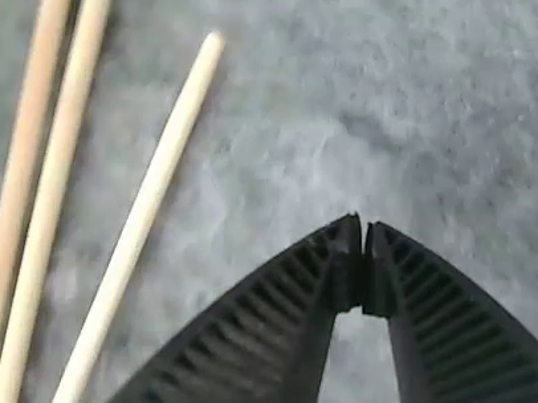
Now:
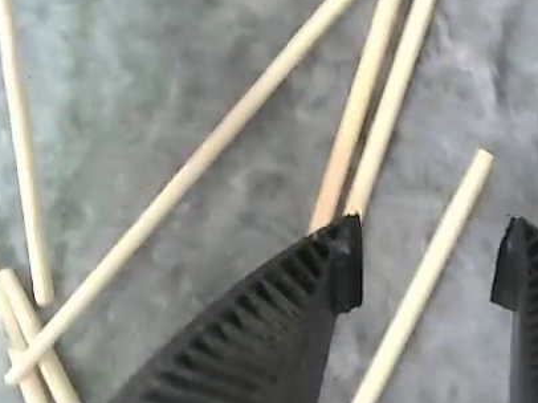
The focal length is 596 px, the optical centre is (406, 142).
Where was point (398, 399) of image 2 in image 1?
[140, 315]
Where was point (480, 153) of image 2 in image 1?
[208, 38]
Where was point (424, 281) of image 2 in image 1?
[158, 186]
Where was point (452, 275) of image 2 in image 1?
[188, 175]
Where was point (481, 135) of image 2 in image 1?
[211, 11]
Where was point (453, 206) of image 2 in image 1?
[185, 98]
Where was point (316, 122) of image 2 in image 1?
[15, 5]
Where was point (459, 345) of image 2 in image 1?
[202, 252]
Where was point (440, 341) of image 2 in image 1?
[182, 250]
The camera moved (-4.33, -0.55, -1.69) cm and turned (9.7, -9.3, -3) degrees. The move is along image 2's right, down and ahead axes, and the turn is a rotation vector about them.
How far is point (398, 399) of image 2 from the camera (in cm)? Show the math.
Same point in image 1: (140, 315)
Lens distortion: small
Corrected for the turn = (140, 315) rotated by (-9.7, 9.3, 3) degrees = (225, 405)
Shift in x = 225 - 398 = -173 px
Pixels from centre = 225 - 406 = -181 px
Depth = (focal length · move right - pixels from centre · move ahead) / shift = (596 · (-4.33) - (-181) · (-1.69)) / (-173) = (-2580.68 - 305.89) / (-173) = -2886.57 / (-173) = 16.7 cm
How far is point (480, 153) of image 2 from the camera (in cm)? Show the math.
Same point in image 1: (208, 38)
Lens distortion: small
Corrected for the turn = (208, 38) rotated by (-9.7, 9.3, 3) degrees = (316, 135)
Shift in x = 316 - 480 = -164 px
Pixels from centre = 316 - 406 = -90 px
Depth = (focal length · move right - pixels from centre · move ahead) / shift = (596 · (-4.33) - (-90) · (-1.69)) / (-164) = (-2580.68 - 152.1) / (-164) = -2732.78 / (-164) = 16.7 cm
